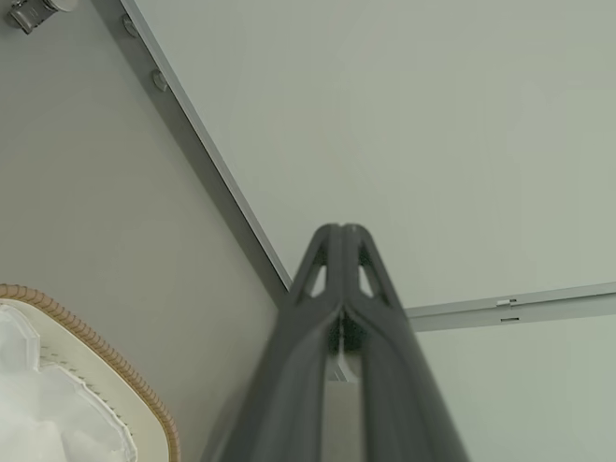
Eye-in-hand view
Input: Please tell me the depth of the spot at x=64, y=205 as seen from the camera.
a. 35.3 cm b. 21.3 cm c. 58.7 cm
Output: c
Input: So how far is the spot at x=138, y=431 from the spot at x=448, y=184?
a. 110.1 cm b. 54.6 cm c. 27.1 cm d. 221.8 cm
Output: b
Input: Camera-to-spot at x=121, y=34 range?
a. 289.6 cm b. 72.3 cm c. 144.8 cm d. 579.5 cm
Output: b
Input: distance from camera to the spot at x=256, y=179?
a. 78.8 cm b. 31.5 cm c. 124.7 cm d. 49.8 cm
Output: a
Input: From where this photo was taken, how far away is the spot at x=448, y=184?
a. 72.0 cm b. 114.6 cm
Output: a
